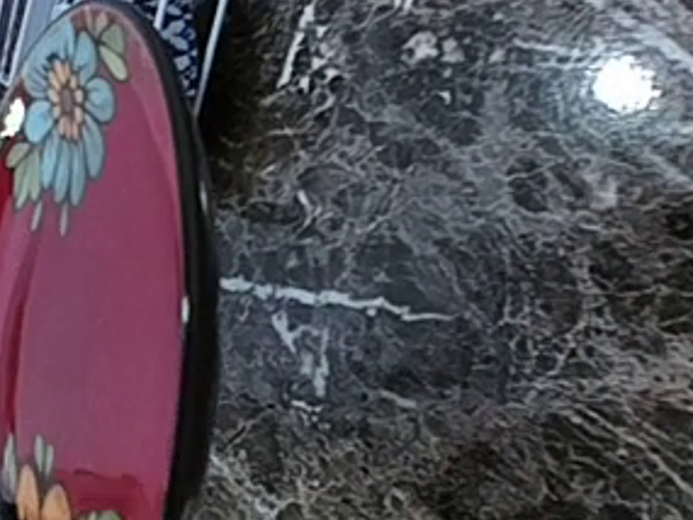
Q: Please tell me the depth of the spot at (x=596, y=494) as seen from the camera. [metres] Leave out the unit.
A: 0.249
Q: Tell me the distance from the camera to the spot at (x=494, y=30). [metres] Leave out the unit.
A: 0.277
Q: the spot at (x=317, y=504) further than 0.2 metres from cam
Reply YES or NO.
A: YES.
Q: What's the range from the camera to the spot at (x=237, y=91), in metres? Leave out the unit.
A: 0.377
